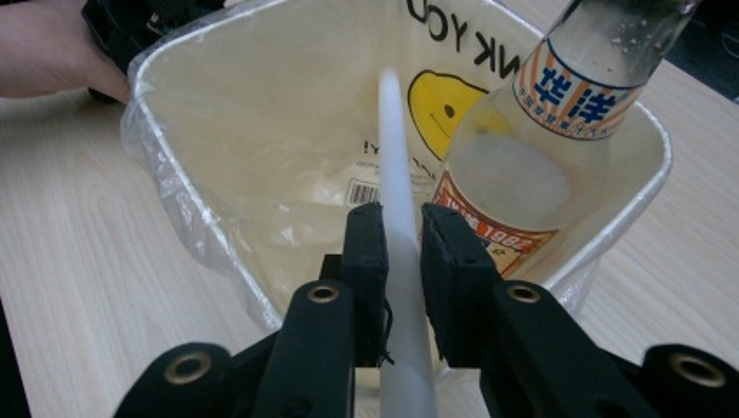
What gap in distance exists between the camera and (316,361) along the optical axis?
55 millimetres

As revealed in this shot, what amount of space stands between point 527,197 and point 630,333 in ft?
0.581

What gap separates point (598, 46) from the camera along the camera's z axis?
0.332 ft

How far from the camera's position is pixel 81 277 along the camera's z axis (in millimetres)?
243

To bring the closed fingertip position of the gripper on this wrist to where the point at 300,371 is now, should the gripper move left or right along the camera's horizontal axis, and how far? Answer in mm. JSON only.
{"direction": "left", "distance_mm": 18}

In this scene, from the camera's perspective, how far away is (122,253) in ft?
0.830

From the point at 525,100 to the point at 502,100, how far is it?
0.041 feet

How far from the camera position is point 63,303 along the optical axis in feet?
0.769

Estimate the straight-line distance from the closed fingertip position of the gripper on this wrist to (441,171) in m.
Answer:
0.069

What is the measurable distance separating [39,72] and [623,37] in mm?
312

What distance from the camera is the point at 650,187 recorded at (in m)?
0.126

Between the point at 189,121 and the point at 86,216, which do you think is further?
the point at 86,216

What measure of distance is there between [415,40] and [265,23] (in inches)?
3.37

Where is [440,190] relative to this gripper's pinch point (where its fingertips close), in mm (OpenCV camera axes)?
(24, -15, 63)

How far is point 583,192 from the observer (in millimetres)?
138

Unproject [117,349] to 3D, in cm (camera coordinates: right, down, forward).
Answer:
(-14.9, 8.4, 22.3)

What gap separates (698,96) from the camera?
1.223 ft

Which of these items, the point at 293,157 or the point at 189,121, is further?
the point at 293,157

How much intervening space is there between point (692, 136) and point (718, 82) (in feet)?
4.731

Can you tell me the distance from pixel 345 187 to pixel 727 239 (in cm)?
29.5

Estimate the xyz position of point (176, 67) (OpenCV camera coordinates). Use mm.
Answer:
(-76, -56, 150)

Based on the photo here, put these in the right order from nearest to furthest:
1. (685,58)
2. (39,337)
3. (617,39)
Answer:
(617,39) < (39,337) < (685,58)

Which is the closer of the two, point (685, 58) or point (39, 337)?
point (39, 337)

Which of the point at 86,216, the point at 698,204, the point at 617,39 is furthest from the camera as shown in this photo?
the point at 698,204

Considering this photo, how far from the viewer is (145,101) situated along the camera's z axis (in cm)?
13.1

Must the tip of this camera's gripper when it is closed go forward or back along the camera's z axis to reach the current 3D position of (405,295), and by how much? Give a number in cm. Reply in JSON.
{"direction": "back", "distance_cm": 1.7}

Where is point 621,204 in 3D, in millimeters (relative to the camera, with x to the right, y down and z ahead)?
(84, -1, 126)
